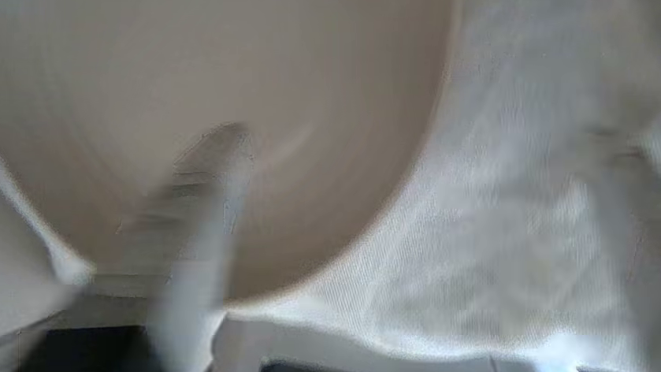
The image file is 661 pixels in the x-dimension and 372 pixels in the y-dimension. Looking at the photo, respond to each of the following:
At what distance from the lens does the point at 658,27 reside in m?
0.10

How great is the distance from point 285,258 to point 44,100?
121 millimetres

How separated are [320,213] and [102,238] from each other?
9.3 centimetres

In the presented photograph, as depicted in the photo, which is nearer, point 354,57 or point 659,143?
point 659,143

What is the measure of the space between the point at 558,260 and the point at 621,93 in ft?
0.15

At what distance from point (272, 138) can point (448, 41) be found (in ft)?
0.21

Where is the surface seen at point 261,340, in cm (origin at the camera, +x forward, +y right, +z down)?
(54.0, -6.9, 15.8)

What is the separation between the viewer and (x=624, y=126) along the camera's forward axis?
0.11 m

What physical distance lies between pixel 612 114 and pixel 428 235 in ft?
0.20

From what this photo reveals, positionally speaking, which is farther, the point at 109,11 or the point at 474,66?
the point at 109,11

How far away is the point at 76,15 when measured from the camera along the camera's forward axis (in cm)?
19.3

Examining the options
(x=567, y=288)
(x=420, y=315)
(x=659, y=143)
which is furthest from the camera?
(x=420, y=315)

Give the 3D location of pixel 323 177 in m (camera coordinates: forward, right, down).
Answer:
(0.160, -0.002, -0.003)

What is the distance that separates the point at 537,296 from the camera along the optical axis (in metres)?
0.14

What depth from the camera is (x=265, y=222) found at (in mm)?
167

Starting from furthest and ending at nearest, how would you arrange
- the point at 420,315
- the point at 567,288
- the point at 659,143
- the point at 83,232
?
the point at 83,232 → the point at 420,315 → the point at 567,288 → the point at 659,143

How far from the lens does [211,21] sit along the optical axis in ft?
0.53

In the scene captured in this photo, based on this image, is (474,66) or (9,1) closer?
(474,66)

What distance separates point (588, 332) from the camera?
13.4 cm

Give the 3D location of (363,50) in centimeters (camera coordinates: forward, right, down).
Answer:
(14.2, 1.0, -3.8)

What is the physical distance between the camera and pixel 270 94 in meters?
0.16

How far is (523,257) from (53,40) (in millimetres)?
184

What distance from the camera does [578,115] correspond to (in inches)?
4.55
